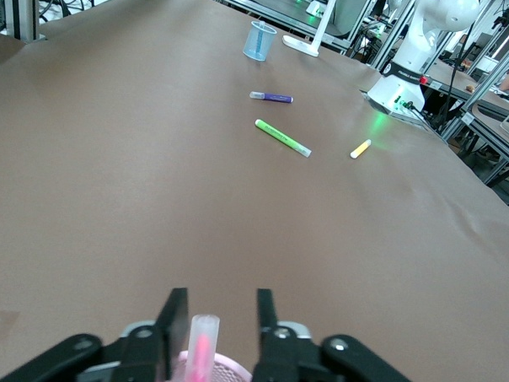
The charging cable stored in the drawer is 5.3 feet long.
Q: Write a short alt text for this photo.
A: Gripper above a brown table with scattered markers
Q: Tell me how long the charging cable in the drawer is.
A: The charging cable in the drawer is 5.3 feet long.
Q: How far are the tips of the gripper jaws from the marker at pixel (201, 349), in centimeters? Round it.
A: 2
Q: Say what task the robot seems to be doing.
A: Picking up or sorting markers
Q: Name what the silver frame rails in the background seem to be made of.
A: Metal, likely aluminium
